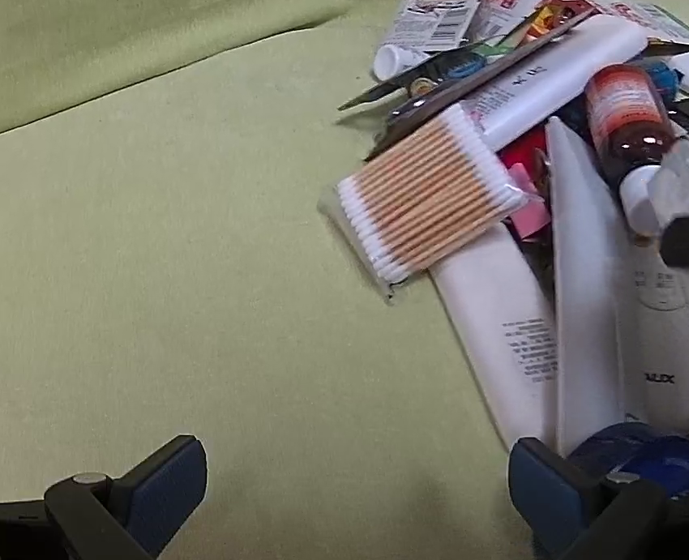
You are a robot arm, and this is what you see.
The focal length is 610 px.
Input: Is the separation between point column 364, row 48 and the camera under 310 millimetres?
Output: Nope
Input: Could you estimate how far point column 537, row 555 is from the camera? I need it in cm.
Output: 19.3 centimetres
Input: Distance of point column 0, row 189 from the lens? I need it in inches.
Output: 15.0 inches
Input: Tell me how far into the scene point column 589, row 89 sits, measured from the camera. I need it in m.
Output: 0.314 metres
